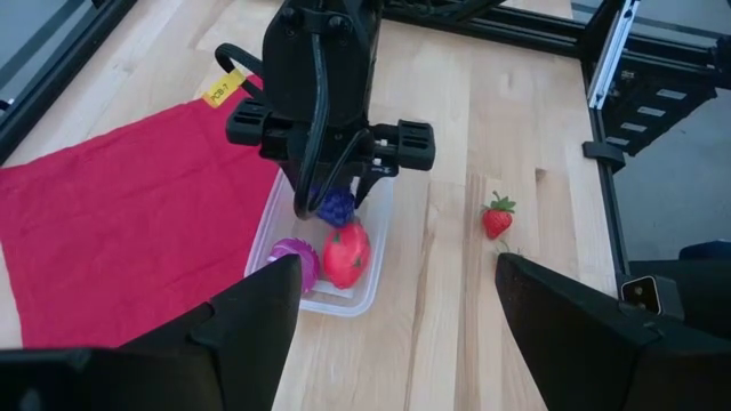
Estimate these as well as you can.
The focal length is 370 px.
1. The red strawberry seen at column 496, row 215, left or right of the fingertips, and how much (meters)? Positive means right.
+0.136
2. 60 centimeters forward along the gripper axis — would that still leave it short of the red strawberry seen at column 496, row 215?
Nope.
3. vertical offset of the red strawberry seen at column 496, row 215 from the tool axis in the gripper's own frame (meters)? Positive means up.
-0.096
